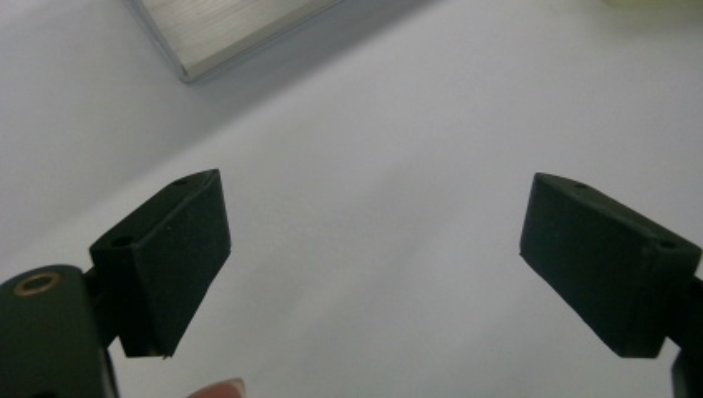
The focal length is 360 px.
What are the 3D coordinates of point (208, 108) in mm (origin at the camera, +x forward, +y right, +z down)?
(237, -95, -60)

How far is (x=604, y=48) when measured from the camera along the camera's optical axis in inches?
9.82

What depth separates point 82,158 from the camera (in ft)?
0.738

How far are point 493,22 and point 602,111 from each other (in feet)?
0.324

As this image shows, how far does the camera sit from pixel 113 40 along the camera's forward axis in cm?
26.3

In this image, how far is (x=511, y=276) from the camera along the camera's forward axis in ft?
0.620

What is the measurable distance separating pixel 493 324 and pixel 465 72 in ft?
0.534

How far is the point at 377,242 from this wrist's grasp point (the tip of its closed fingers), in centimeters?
9.5

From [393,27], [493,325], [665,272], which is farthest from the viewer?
[393,27]

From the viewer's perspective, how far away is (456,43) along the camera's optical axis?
254 mm

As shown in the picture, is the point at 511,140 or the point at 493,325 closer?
the point at 493,325

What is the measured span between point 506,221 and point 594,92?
115mm

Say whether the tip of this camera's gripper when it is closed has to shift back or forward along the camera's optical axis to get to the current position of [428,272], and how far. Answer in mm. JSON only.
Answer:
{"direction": "forward", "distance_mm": 83}

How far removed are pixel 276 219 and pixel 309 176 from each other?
1.28 inches

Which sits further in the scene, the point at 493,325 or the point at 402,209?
the point at 402,209

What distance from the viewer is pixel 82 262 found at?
198 mm

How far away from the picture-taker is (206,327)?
18.3 centimetres

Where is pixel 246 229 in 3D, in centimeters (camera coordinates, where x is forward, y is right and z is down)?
(20.3, -6.0, 1.7)

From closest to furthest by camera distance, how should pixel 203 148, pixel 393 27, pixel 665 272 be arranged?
1. pixel 665 272
2. pixel 203 148
3. pixel 393 27

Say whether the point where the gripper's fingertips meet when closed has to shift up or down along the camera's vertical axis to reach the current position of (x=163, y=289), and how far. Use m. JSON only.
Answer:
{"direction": "down", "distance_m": 0.023}

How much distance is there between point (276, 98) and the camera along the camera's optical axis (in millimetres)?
239

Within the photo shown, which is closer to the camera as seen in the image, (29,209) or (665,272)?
(665,272)

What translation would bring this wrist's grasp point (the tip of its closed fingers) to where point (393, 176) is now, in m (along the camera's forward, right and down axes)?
(0.106, 0.020, -0.009)

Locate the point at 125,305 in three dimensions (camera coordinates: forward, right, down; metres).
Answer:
(0.069, -0.044, 0.021)

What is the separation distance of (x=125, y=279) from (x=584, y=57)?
294mm

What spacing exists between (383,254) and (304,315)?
0.052 metres

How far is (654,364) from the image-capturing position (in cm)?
17.1
